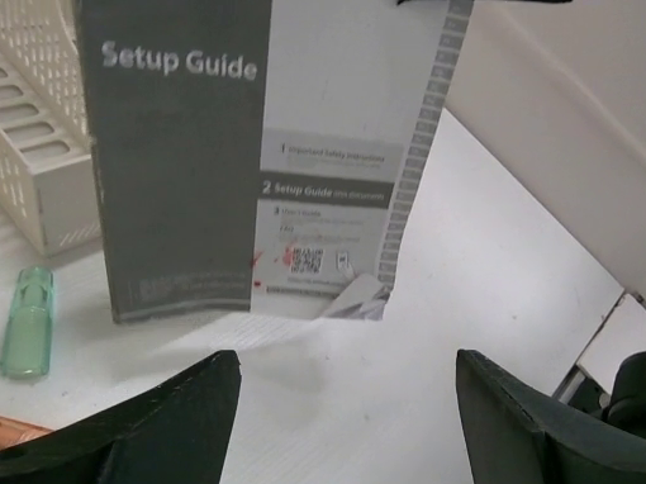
Which appears later when sweeping across the photo from left to right, the green marker at <27, 322> or the booklet at <259, 147>? -> the booklet
After mirroring the image horizontally, which of the two has the larger x coordinate, the green marker at <27, 322> or the booklet at <259, 147>? -> the green marker
With pixel rows counted downward from the top edge, which has the larger row number, the booklet at <259, 147> or the green marker at <27, 322>? -> the green marker
If y counts upward from the bottom of the image, does min(y of the green marker at <27, 322>, y of the booklet at <259, 147>) equal the y of the green marker at <27, 322>? -> yes
